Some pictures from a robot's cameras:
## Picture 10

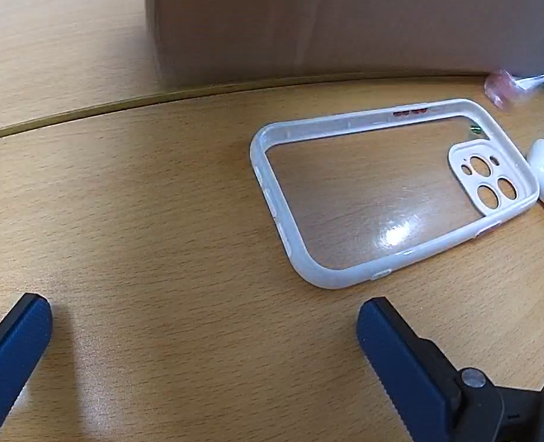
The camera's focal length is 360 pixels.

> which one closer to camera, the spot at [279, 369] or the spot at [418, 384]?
spot at [418, 384]
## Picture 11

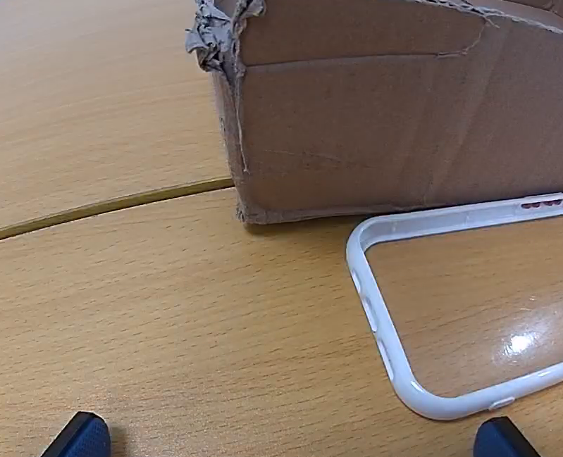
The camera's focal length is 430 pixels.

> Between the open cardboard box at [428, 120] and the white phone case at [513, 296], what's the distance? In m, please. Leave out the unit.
0.068
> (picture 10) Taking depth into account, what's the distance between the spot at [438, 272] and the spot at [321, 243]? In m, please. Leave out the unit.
0.052
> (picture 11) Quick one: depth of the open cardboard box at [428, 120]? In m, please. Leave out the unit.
0.126
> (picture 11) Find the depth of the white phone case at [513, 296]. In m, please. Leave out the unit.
0.136
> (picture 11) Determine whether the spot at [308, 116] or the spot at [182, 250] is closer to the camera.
spot at [308, 116]
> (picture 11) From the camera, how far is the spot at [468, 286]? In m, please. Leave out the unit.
0.140
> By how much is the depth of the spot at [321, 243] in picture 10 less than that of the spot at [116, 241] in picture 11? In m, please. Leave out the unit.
0.022
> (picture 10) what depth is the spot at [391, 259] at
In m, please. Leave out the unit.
0.134
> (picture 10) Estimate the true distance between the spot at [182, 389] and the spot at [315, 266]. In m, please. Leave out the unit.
0.060
